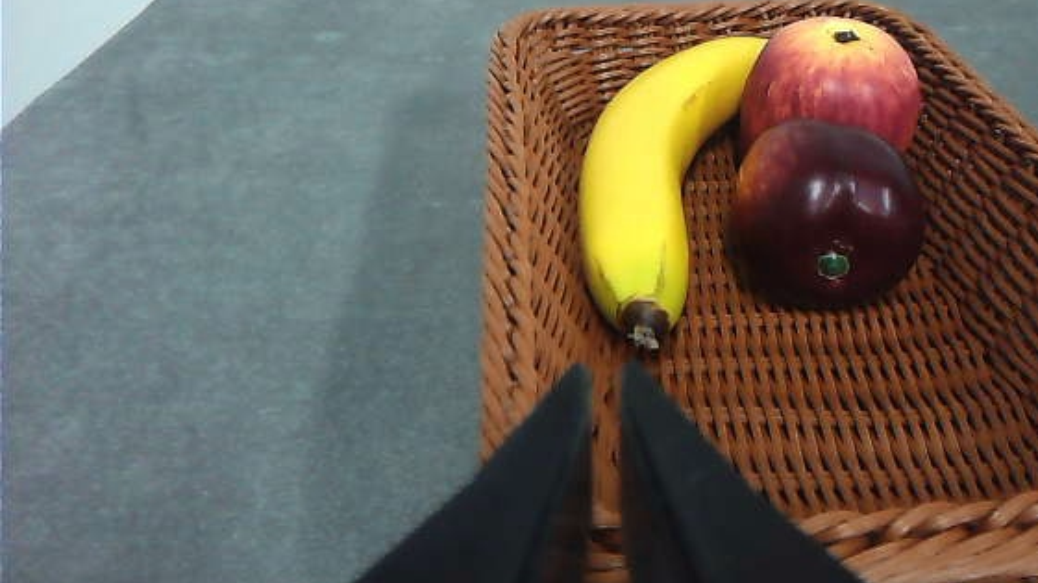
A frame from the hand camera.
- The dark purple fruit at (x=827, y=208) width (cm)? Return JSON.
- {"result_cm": 6.3}
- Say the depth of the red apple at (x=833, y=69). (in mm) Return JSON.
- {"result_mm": 320}
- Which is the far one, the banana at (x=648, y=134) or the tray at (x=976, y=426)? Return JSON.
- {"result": "banana"}
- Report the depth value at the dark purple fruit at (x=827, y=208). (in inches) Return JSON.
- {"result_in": 10.8}
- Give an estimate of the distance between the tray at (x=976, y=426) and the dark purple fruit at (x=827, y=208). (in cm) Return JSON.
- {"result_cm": 8.0}
